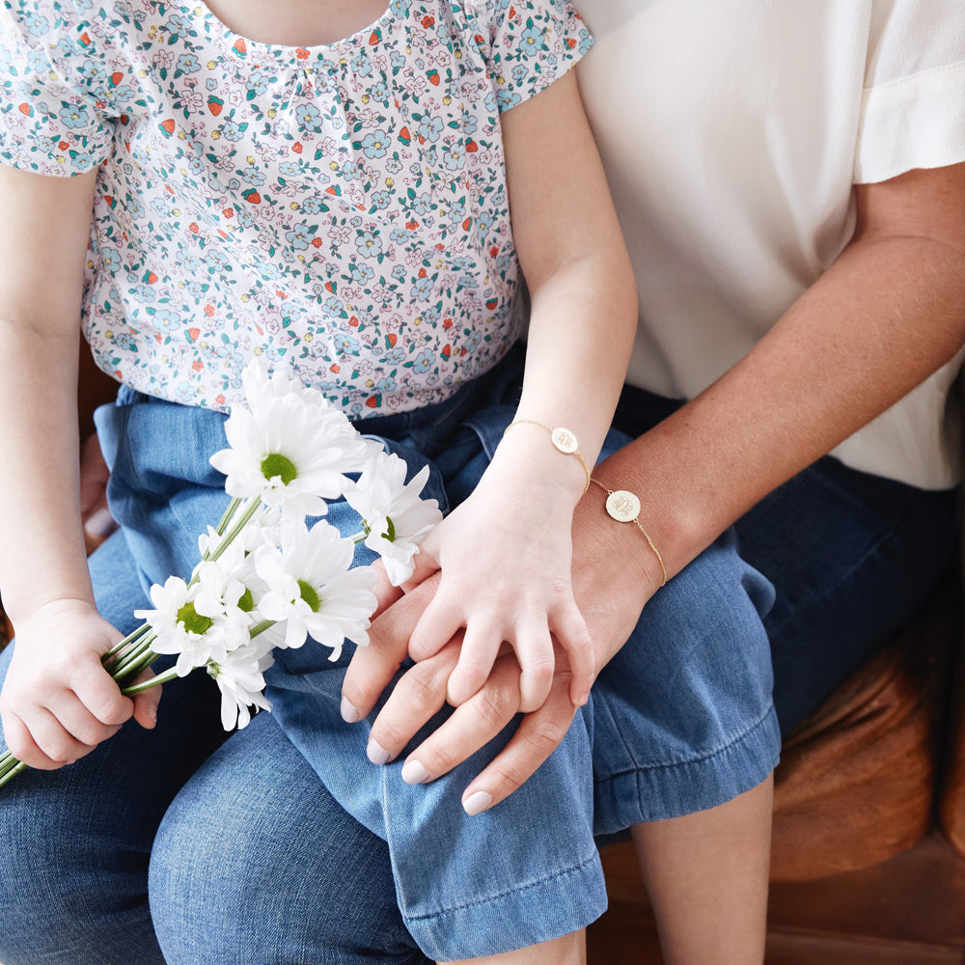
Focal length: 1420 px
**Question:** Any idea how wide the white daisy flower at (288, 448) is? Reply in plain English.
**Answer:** The white daisy flower at (288, 448) measures 0.06m across.

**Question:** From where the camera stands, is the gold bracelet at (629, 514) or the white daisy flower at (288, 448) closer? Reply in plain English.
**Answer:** Comparing the gold bracelet at (629, 514) with the white daisy flower at (288, 448), the nearer to the camera is the white daisy flower.

